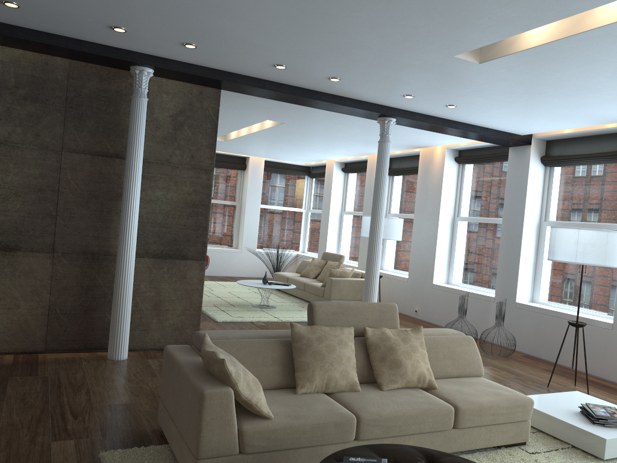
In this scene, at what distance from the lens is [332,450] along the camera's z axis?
127 inches

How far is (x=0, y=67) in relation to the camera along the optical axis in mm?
4971

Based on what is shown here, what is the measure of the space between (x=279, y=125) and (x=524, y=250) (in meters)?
4.09

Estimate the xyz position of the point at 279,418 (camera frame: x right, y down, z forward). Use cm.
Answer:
(-17, 109, 312)

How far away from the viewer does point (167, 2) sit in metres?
3.80

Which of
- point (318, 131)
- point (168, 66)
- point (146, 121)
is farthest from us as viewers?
point (318, 131)

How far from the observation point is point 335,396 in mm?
3598

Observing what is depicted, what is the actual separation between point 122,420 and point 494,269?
627cm

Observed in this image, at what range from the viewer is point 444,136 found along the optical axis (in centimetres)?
803

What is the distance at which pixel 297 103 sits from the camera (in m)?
6.22

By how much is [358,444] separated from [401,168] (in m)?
7.90

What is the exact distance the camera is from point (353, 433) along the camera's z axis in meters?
3.28

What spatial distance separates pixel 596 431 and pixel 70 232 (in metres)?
4.92

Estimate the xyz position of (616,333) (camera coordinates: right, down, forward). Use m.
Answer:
(3.58, 1.18, 6.20)

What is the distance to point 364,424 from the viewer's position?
3308 mm

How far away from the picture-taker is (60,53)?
501 cm

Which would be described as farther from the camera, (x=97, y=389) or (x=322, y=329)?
(x=97, y=389)

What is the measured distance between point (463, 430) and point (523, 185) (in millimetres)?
4781

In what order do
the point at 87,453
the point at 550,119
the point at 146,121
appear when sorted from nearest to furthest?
the point at 87,453 < the point at 146,121 < the point at 550,119

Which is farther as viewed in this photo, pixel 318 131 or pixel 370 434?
pixel 318 131

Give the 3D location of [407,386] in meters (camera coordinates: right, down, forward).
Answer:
(0.71, 1.12, 3.88)

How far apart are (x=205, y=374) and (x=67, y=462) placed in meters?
0.96
